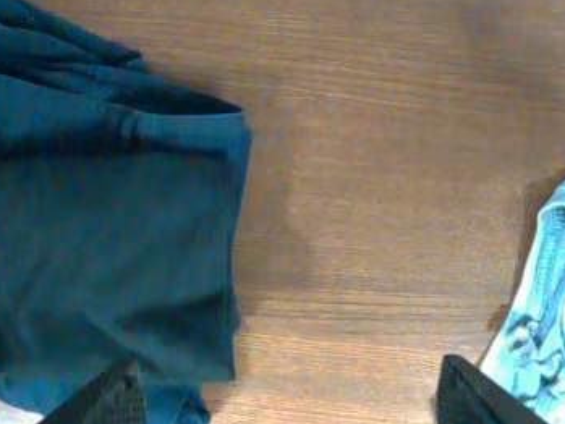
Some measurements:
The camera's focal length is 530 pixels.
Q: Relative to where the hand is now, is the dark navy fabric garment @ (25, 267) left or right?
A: Left
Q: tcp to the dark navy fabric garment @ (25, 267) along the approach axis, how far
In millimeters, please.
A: About 194 mm
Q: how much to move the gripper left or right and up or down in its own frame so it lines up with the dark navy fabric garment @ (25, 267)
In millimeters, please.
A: Left by 163 mm; down by 105 mm
